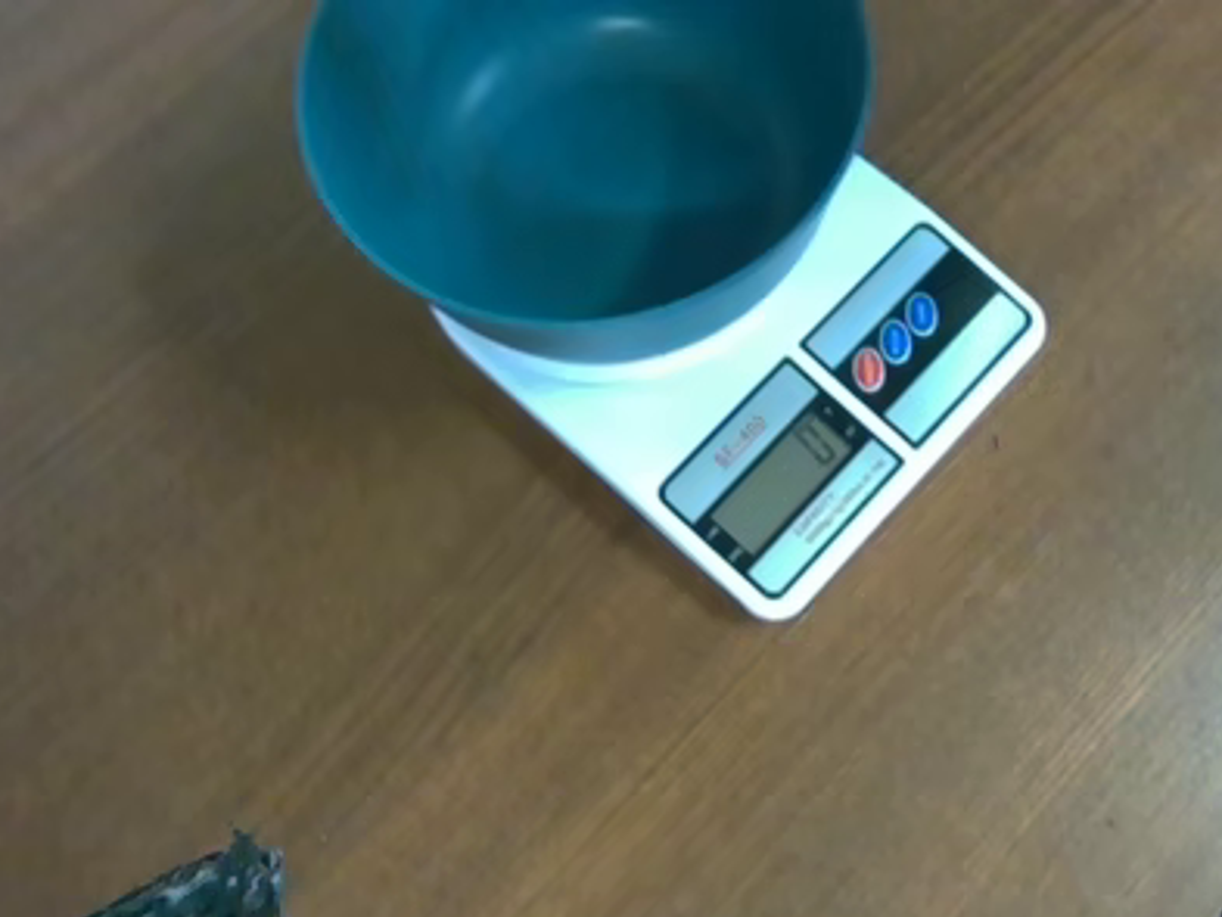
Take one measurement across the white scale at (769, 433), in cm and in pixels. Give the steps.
Physical size ≈ 15.2 cm
Opposite edges: (605, 478), (882, 175)
Size in the image = √((882 − 605)² + (478 − 175)²) = 411 px
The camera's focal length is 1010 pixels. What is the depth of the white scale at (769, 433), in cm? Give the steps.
Depth = focal length × physical size / size in the image = 1010 × 15.2 / 411 = 37.4 cm
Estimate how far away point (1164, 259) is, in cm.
38.8
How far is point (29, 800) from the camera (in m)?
0.34
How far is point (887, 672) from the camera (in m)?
0.35
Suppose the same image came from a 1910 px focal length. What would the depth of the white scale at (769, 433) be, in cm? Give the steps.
Depth = focal length × physical size / size in the image = 1910 × 15.2 / 411 = 70.6 cm
